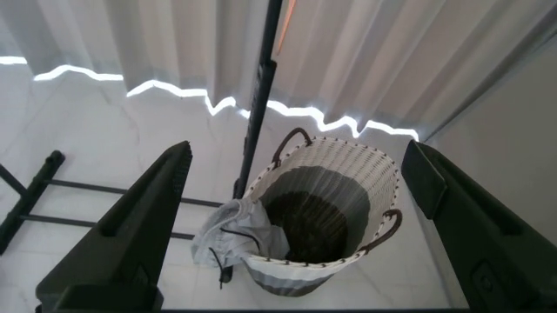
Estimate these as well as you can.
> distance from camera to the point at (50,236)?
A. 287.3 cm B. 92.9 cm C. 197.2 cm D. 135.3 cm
B. 92.9 cm
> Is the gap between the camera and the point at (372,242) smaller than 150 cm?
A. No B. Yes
B. Yes
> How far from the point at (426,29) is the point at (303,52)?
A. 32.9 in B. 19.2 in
B. 19.2 in
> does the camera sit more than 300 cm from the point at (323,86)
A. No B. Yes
A. No
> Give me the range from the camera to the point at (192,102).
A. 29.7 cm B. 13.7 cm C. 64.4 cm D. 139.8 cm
D. 139.8 cm
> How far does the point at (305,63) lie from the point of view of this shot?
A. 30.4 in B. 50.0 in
B. 50.0 in
